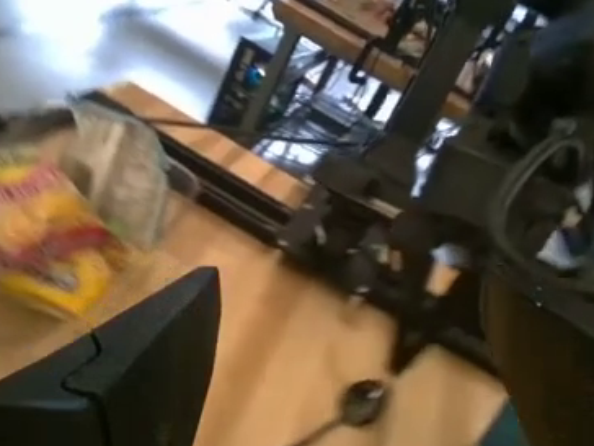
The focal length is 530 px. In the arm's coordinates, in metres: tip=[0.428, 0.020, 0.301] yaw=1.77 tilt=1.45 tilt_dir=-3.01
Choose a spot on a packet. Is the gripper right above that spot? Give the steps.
Packet: at (8, 226)
Spot straight below the gripper: below the image
Offset right in the image ≈ -0.149 m
Offset up in the image ≈ 0.234 m
Image right, in the arm's axes = (cos(yaw), sin(yaw)) = (cos(1.77), sin(1.77)) = (-0.198, 0.980)
Image up, in the arm's axes = (-sin(yaw), cos(yaw)) = (-0.980, -0.198)
Move = offset right * image right + offset up * image up = -0.149 * (-0.198, 0.980) + 0.234 * (-0.980, -0.198) = (-0.200, -0.192) m
Target = tip + move = (0.428, 0.020) + (-0.200, -0.192) = (0.228, -0.172) m
Distance to move = sqrt((-0.200)^2 + (-0.192)^2) = 0.277 m
Lined up (within 0.02 m)? 0.277 >= 0.02, so no
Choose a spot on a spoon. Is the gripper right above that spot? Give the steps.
Spoon: at (364, 399)
Spot straight below the gripper: below the image
Offset right in the image ≈ 0.183 m
Offset up in the image ≈ 0.267 m
Image right, in the arm's axes = (cos(yaw), sin(yaw)) = (cos(1.77), sin(1.77)) = (-0.198, 0.980)
Image up, in the arm's axes = (-sin(yaw), cos(yaw)) = (-0.980, -0.198)
Move = offset right * image right + offset up * image up = 0.183 * (-0.198, 0.980) + 0.267 * (-0.980, -0.198) = (-0.298, 0.126) m
Target = tip + move = (0.428, 0.020) + (-0.298, 0.126) = (0.130, 0.146) m
Distance to move = sqrt((-0.298)^2 + 0.126^2) = 0.324 m
Lined up (within 0.02 m)? 0.324 >= 0.02, so no
